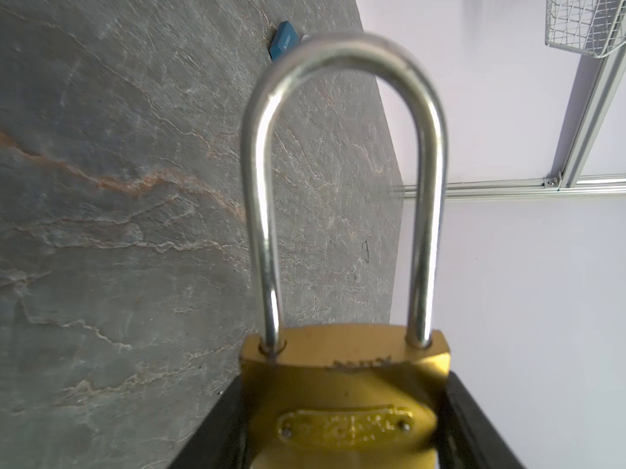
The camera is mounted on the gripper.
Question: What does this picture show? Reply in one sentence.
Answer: A brass-coloured padlock with a long silver shackle is held up close to the camera, above a dark grey, stone-patterned surface with pale walls beyond.

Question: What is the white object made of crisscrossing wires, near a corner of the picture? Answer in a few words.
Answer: A wire mesh basket

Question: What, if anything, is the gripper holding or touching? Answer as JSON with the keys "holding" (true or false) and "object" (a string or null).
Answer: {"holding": true, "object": "brass-coloured padlock"}

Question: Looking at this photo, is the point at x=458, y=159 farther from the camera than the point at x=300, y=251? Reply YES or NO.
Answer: YES

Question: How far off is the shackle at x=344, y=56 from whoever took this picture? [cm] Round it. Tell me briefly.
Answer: The scene depth at the shackle at x=344, y=56 is 6 centimeters.

